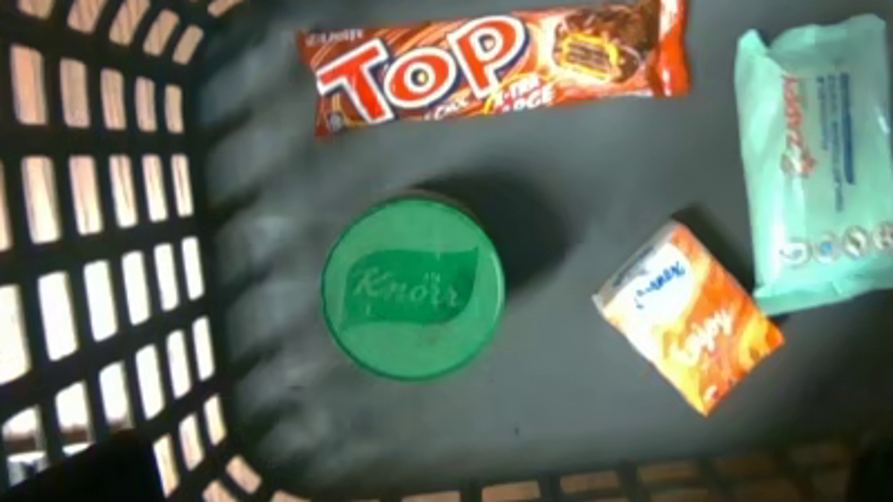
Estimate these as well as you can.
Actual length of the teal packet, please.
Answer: 12.5 cm
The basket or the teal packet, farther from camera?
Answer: the teal packet
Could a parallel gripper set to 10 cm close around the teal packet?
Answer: yes
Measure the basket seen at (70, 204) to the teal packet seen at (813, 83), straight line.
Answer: 29.5 cm
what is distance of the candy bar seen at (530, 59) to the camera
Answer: 31.9 cm
